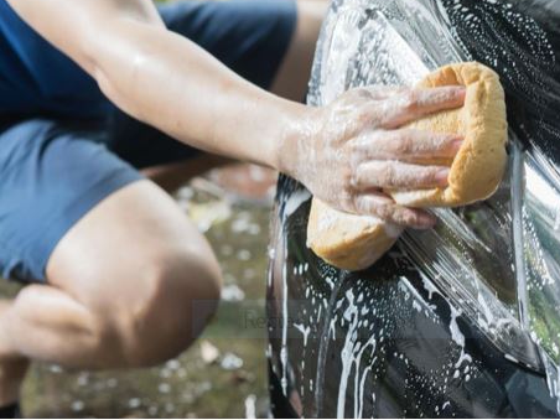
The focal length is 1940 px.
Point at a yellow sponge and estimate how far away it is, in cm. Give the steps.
Location: (463, 171)
Edges: (330, 263), (503, 97)
Size in pixels = √((503 − 330)² + (263 − 97)²) = 240 px
Physical size ≈ 20.0 cm
Depth = focal length × physical size / size in pixels = 1940 × 20.0 / 240 = 161.7 cm
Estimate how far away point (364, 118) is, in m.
1.67
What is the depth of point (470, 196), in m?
1.60
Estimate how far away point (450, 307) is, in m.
1.65
